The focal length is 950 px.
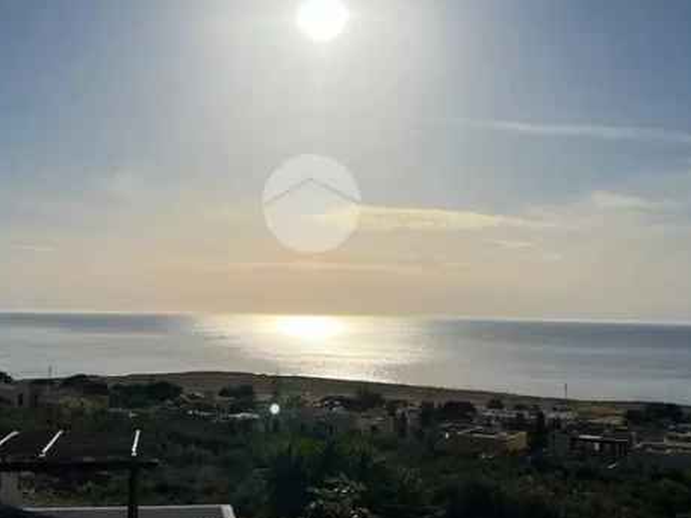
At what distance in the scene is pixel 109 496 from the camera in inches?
714

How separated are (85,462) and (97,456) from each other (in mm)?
545

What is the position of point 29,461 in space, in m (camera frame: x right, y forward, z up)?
(-3.28, 9.86, -2.10)

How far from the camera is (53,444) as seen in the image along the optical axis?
11.3m

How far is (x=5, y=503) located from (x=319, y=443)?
16.6 ft

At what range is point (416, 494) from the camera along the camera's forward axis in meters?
13.9

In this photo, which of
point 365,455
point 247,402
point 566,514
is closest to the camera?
point 365,455

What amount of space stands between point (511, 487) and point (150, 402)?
2297 centimetres

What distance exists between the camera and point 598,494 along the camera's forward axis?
21008 millimetres

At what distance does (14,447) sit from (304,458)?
180 inches

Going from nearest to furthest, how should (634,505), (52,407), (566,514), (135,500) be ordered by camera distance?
1. (135,500)
2. (566,514)
3. (634,505)
4. (52,407)

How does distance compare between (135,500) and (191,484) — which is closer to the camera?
(135,500)

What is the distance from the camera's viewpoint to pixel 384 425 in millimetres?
35489

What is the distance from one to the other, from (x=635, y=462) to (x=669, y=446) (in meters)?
5.62

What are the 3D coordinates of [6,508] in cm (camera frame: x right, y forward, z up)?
(-362, 1020, -266)

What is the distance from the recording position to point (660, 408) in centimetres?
5076

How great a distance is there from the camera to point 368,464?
14.1 m

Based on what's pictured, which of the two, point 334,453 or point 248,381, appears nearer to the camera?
point 334,453

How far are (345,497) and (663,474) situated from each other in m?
18.7

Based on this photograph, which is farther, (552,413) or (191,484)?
(552,413)

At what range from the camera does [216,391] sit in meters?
53.0

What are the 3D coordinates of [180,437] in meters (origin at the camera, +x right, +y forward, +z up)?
(-4.55, 26.34, -4.90)

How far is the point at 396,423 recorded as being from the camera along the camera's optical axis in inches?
1307
